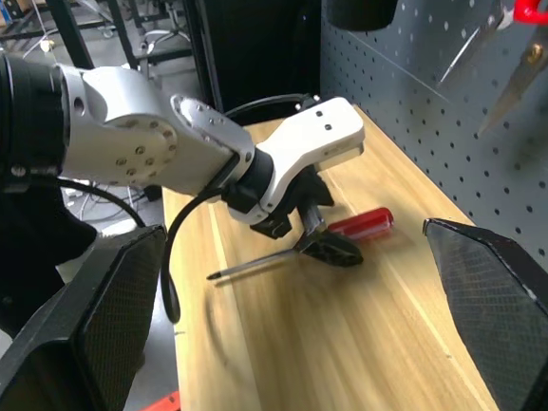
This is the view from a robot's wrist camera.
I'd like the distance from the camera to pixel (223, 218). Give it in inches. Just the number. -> 15.5
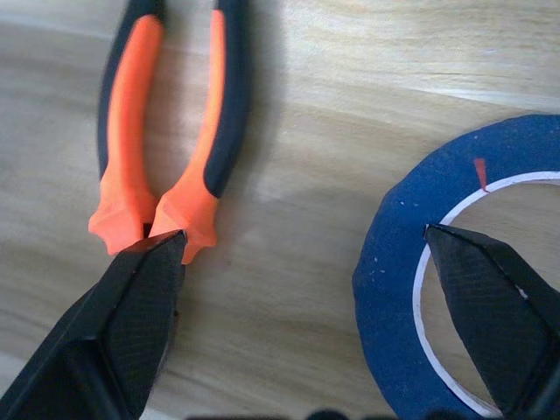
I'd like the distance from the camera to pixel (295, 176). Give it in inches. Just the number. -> 4.8
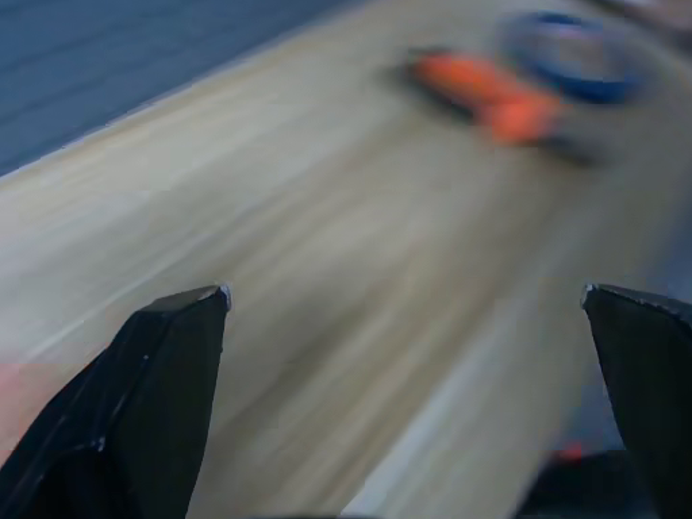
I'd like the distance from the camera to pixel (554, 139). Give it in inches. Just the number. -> 13.6
